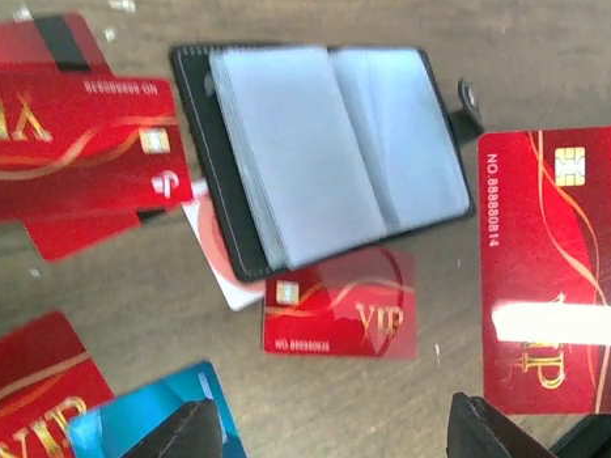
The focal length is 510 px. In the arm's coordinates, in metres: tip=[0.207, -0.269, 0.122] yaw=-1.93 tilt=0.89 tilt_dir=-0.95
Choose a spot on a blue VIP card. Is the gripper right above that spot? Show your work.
Blue VIP card: at (105, 433)
Going straight down, the gripper lands at: (159, 408)
Gap right in the picture ≈ -0.017 m
Gap up in the picture ≈ -0.008 m
Picture right, in the arm's axes = (cos(yaw), sin(yaw)) = (cos(-1.93), sin(-1.93)) = (-0.352, -0.936)
Picture up, in the arm's axes = (-sin(yaw), cos(yaw)) = (0.936, -0.352)
Move = gap right · picture right + gap up · picture up = -0.017 · (-0.352, -0.936) + (-0.008) · (0.936, -0.352) = (-0.002, 0.019) m
Goal = tip + move = (0.207, -0.269) + (-0.002, 0.019) = (0.205, -0.250) m
Distance to move = √((-0.002)² + 0.019²) = 0.019 m
Lined up (within 0.02 m)? 0.019 < 0.02, so yes
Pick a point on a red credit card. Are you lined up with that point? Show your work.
Red credit card: at (22, 145)
Going straight down, the gripper lands at: (159, 408)
Gap right in the picture ≈ -0.055 m
Gap up in the picture ≈ 0.088 m
Picture right, in the arm's axes = (cos(yaw), sin(yaw)) = (cos(-1.93), sin(-1.93)) = (-0.352, -0.936)
Picture up, in the arm's axes = (-sin(yaw), cos(yaw)) = (0.936, -0.352)
Move = gap right · picture right + gap up · picture up = -0.055 · (-0.352, -0.936) + 0.088 · (0.936, -0.352) = (0.102, 0.021) m
Goal = tip + move = (0.207, -0.269) + (0.102, 0.021) = (0.309, -0.248) m
Distance to move = √(0.102² + 0.021²) = 0.104 m
Lined up (within 0.02 m)? 0.104 ≥ 0.02, so no
